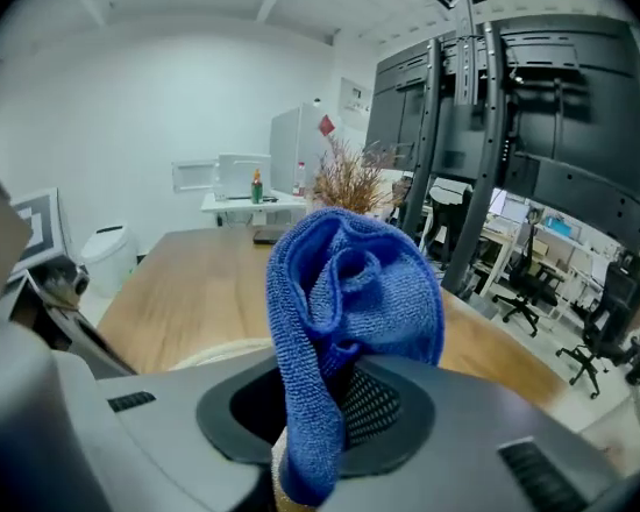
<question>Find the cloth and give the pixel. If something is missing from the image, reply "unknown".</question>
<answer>x=350, y=291</answer>
